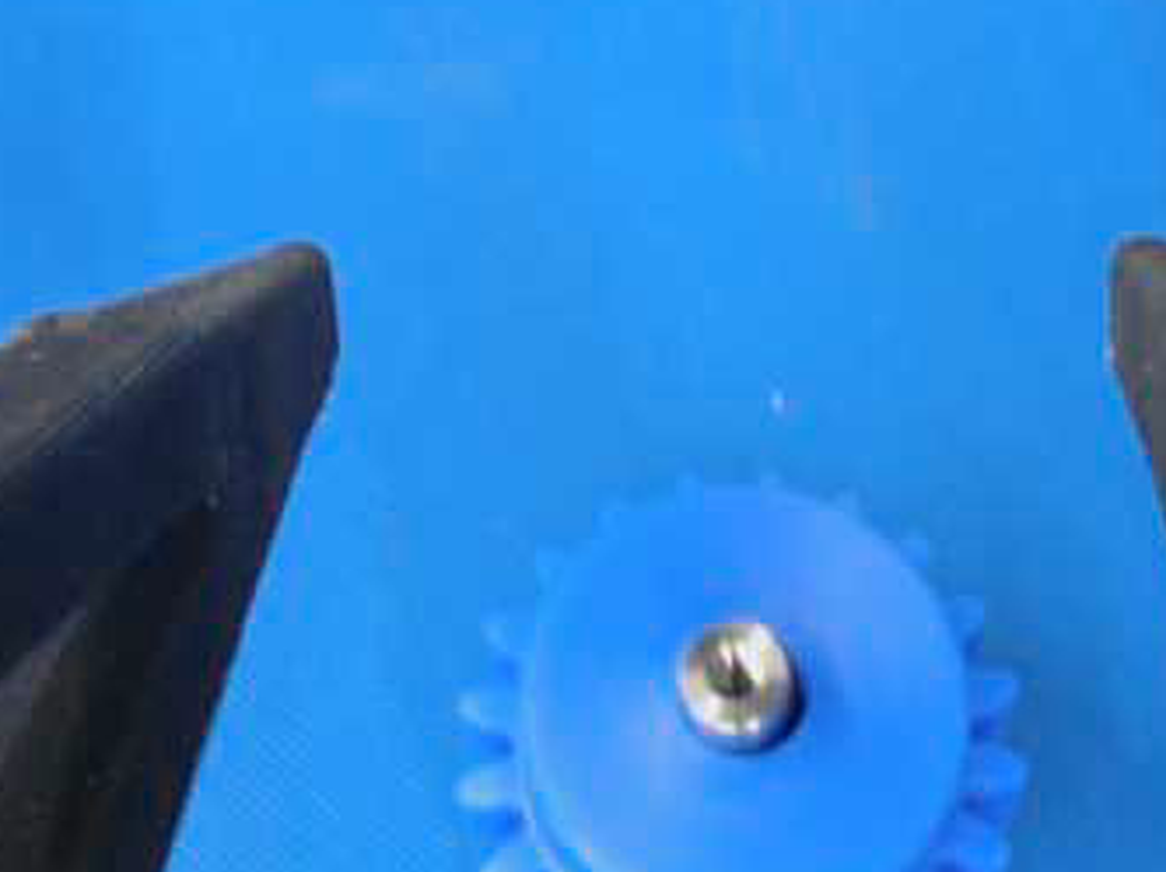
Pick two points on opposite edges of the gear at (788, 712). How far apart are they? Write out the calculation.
True span: about 6.2 cm
Endpoints: (463, 716), (1012, 710)
Span in the image = sqrt((1012 - 463)^2 + (716 - 710)^2) = 549 px
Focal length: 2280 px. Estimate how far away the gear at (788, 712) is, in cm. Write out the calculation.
Distance from the camera = focal length * true span / span in the image = 2280 * 6.2 / 549 = 25.7 cm
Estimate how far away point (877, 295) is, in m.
0.317
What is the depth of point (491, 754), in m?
0.279
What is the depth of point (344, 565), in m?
0.294
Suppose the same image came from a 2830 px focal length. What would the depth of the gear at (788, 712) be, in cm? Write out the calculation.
Distance from the camera = focal length * true span / span in the image = 2830 * 6.2 / 549 = 32.0 cm
